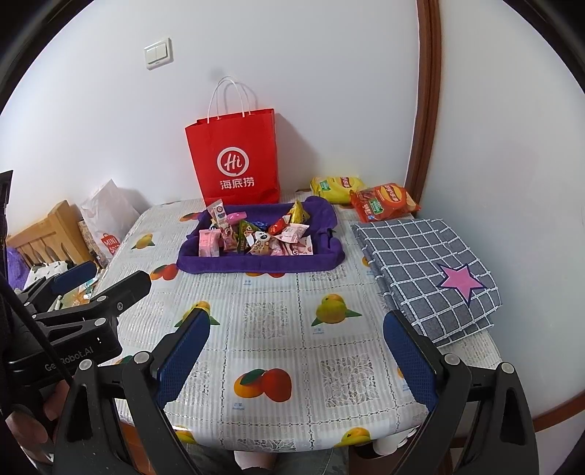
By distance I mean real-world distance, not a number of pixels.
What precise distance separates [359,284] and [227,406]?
313mm

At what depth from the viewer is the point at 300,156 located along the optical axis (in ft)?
2.16

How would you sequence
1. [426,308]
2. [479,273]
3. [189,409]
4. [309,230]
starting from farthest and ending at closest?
[309,230] > [479,273] > [426,308] > [189,409]

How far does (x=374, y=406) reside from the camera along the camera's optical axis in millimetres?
241

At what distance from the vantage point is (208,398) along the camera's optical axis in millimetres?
254

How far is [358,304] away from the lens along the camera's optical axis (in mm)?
382

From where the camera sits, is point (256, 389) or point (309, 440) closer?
point (309, 440)

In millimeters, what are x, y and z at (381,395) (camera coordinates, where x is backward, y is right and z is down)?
(-253, 120, 207)

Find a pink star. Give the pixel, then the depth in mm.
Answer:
(462, 282), 357 mm

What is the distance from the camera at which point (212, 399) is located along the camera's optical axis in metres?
0.25

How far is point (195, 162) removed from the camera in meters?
0.52

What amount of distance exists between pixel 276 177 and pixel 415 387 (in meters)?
0.58

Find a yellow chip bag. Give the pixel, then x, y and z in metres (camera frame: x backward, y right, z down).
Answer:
(335, 188), at (-0.627, 0.110, -0.174)

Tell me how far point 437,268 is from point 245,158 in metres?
0.52

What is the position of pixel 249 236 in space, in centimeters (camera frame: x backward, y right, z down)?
(-45.2, -9.7, -2.5)

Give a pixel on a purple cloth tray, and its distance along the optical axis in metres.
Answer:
(204, 264), 0.433 metres

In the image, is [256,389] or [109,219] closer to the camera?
[256,389]

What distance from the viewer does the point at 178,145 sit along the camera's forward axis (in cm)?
58.0

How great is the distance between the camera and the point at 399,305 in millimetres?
347

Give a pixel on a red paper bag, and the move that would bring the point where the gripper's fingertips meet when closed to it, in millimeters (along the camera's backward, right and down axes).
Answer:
(233, 160), offset (-402, -164, -264)

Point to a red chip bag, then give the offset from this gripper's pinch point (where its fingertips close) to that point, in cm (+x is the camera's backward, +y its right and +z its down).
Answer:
[384,202], offset (-43.0, 23.1, -16.1)

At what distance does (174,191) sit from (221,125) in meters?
0.35
